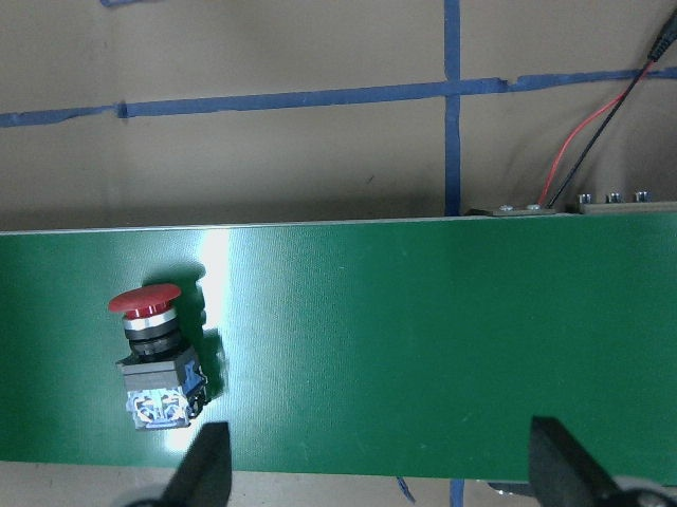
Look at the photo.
**How far does pixel (198, 405) sit from pixel (533, 454)?
A. 0.128 meters
B. 0.203 meters
C. 0.081 meters**
B. 0.203 meters

**How far does pixel (43, 177) lie from the point of view of this shot?
A. 0.533 meters
B. 0.370 meters**
B. 0.370 meters

**Which lies at a shorter distance from the camera: pixel (198, 405) or pixel (414, 131)?
A. pixel (198, 405)
B. pixel (414, 131)**
A. pixel (198, 405)

**What depth would a depth sensor at the camera report for pixel (388, 110)?
A. 0.185 meters
B. 0.332 meters**
B. 0.332 meters

